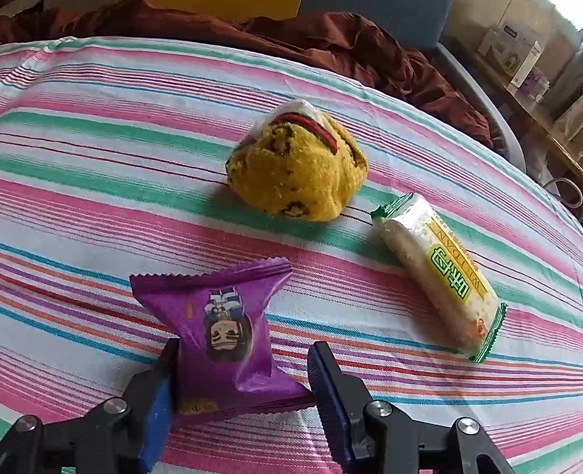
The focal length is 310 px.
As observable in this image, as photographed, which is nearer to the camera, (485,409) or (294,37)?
(485,409)

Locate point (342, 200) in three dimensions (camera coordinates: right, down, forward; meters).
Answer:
(0.028, -0.020, 0.167)

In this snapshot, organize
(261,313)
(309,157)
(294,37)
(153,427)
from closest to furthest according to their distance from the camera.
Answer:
(153,427), (261,313), (309,157), (294,37)

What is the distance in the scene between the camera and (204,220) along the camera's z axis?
0.15 metres

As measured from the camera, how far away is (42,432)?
0.164 feet

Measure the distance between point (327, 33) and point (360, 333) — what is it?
0.40 m

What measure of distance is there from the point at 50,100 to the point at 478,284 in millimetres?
320

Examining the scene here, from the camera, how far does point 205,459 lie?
3.62 inches

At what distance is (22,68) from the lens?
185 mm

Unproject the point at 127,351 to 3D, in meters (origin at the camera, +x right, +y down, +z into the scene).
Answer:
(-0.064, 0.045, 0.105)

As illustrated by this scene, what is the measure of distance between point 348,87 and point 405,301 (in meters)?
0.22

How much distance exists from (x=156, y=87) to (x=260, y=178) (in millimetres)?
138

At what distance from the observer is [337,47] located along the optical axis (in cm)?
37.8

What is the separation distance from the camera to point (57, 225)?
122mm

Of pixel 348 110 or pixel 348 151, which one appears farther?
pixel 348 110

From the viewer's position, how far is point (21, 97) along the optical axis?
16.5 centimetres

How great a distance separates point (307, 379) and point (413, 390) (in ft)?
0.19

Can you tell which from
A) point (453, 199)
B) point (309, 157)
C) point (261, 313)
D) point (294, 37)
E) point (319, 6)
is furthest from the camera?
point (319, 6)

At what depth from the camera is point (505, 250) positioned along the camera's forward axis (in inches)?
8.90

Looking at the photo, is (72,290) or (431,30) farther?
(431,30)

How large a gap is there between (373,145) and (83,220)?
20.7 centimetres

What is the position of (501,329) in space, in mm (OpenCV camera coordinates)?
(152, 59, 177)

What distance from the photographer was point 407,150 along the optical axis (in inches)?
9.73
